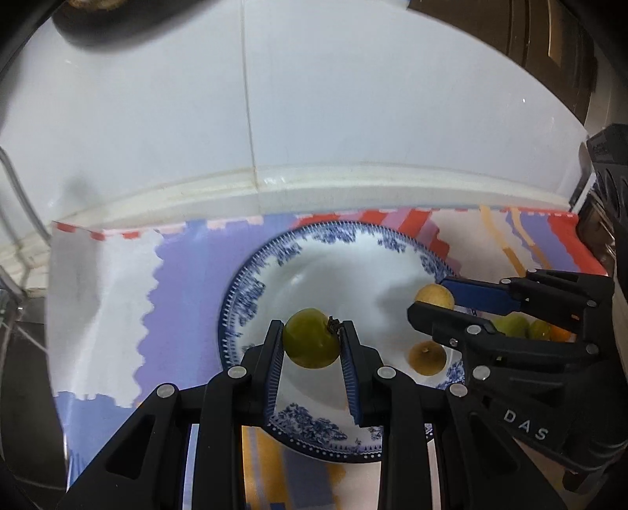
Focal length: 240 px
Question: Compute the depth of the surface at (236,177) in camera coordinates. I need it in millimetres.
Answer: About 234 mm.

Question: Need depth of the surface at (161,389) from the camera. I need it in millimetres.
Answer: About 63 mm.

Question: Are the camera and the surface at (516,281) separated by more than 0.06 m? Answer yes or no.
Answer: Yes.

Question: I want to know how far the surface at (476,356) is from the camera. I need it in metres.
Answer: About 0.08 m.

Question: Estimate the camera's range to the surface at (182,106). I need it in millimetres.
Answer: About 162 mm.

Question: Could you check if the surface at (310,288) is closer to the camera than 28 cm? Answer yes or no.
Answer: Yes.

